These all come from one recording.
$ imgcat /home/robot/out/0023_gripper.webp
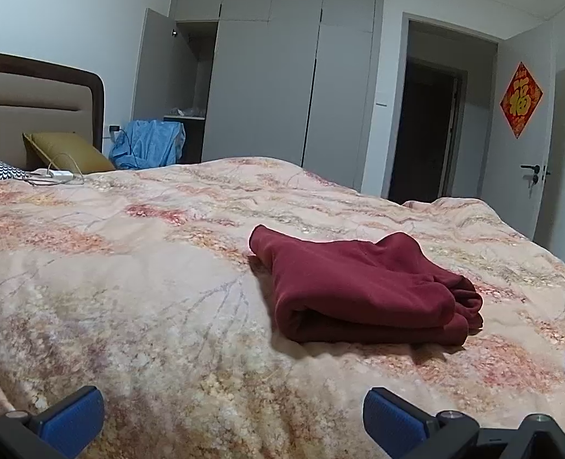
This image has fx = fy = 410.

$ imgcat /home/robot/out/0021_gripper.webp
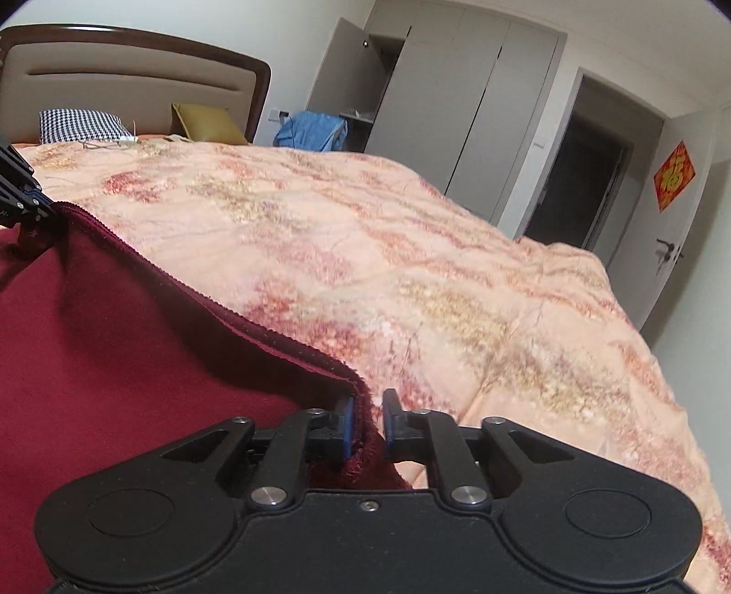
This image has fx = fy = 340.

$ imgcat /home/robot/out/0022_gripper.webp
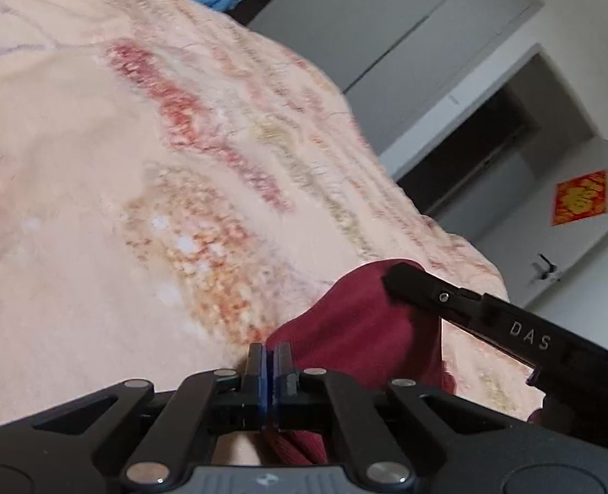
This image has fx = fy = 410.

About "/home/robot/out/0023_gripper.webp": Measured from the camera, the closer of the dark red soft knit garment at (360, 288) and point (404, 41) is the dark red soft knit garment at (360, 288).
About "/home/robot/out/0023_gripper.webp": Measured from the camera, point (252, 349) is 0.33 m away.
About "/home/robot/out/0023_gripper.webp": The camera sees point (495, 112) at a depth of 2.87 m.
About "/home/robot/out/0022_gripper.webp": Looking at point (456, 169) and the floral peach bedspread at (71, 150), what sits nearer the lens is the floral peach bedspread at (71, 150).
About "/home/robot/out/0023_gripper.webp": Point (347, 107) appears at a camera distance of 3.09 m.
